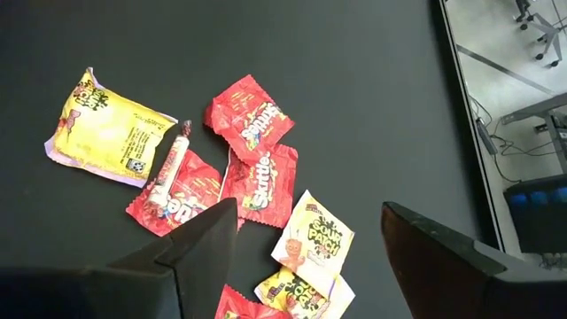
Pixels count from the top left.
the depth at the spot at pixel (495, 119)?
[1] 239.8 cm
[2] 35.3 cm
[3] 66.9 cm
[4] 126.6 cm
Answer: 1
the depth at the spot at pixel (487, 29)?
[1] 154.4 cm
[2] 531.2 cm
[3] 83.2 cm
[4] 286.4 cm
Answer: 4
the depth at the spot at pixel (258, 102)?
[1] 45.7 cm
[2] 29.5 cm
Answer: 2
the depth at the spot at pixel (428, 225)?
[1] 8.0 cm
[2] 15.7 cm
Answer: 1
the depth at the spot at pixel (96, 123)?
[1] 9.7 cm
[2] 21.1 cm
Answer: 2
